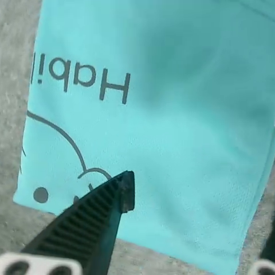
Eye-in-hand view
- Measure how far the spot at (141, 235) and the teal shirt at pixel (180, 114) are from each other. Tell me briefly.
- Approximately 9.8 cm.
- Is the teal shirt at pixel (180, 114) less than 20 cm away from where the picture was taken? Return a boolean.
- True
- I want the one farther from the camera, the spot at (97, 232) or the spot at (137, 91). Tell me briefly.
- Probably the spot at (137, 91).
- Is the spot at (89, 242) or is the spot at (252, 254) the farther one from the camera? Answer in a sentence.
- It's the spot at (252, 254).
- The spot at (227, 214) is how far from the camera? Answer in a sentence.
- It's 17.6 cm away.
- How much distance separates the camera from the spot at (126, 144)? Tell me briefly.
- About 17.7 cm from the camera.
